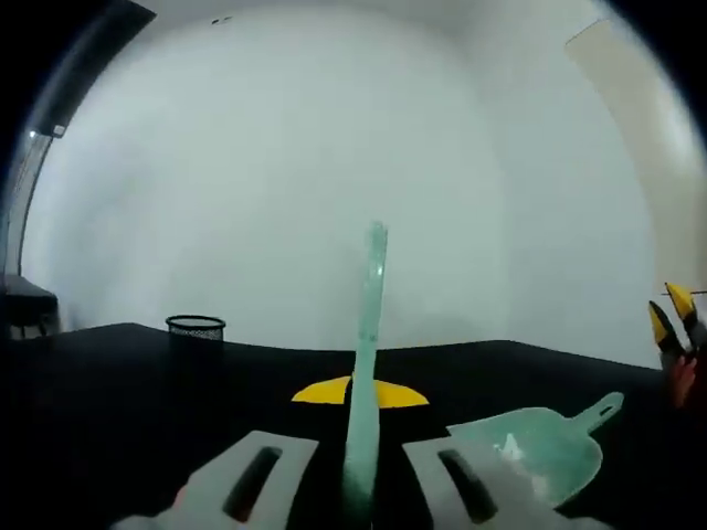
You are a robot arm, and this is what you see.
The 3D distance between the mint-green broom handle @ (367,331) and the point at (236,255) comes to 509 millimeters.
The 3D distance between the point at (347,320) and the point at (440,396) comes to 317 millimeters.
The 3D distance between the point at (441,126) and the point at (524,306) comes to 639 millimeters.
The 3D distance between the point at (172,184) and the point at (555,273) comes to 1089 millimeters.
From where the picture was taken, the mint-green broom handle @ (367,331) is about 106 millimeters away.
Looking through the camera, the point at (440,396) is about 282 millimeters away.
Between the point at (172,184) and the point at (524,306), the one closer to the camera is the point at (172,184).
